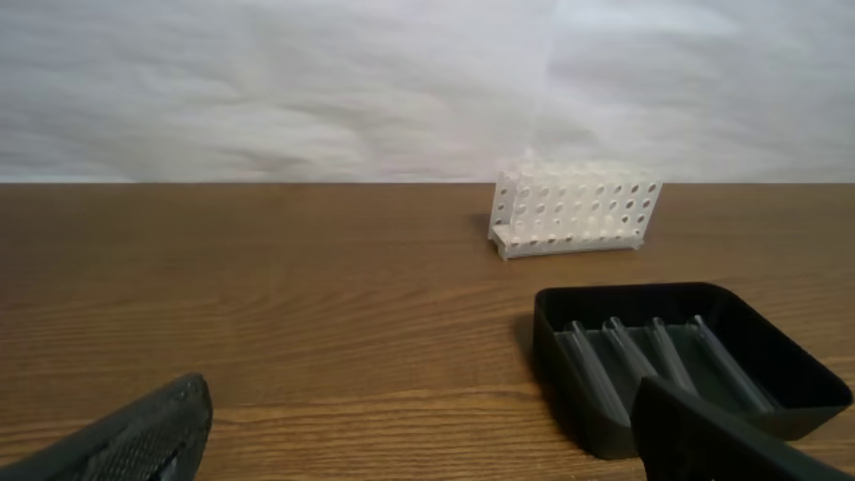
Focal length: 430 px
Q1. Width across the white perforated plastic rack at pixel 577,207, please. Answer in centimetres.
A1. 9.7 centimetres.

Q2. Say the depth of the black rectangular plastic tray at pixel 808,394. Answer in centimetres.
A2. 30.5 centimetres.

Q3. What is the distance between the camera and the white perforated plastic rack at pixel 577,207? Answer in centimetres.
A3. 47.5 centimetres.

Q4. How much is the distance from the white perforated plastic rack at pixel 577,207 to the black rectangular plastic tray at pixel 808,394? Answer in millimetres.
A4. 247 millimetres.

